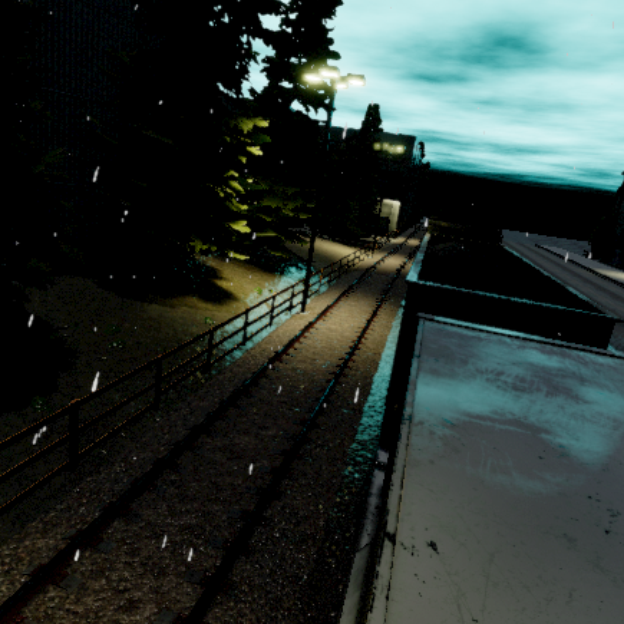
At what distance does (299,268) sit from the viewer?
28.2 metres

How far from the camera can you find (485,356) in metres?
4.66

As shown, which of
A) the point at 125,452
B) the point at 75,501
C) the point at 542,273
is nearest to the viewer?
the point at 75,501

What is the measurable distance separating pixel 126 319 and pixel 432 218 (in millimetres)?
13005

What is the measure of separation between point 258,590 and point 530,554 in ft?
18.2

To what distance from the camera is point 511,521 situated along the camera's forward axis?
2.21 meters

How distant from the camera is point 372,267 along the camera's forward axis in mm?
35591

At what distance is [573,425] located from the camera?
11.0 feet

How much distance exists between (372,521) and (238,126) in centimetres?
1538

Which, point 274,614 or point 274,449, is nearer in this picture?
point 274,614

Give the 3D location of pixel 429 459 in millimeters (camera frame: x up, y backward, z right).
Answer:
(-852, -2648, 681)

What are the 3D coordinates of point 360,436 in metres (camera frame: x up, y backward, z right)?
(-2.98, -11.00, 1.18)

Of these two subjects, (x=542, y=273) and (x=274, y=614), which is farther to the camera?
(x=542, y=273)

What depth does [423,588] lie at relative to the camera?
1.77 meters

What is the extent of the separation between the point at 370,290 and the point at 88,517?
2181 centimetres

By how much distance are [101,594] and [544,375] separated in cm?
612

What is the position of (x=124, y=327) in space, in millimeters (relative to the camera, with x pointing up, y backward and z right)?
(-467, -13830, -5585)

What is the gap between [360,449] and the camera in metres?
10.4

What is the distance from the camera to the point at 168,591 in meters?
6.29

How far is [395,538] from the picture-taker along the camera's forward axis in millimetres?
1993

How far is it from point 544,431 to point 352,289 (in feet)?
78.5

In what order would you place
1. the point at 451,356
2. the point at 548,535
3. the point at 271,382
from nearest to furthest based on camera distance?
the point at 548,535 < the point at 451,356 < the point at 271,382

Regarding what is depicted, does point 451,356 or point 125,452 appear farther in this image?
point 125,452
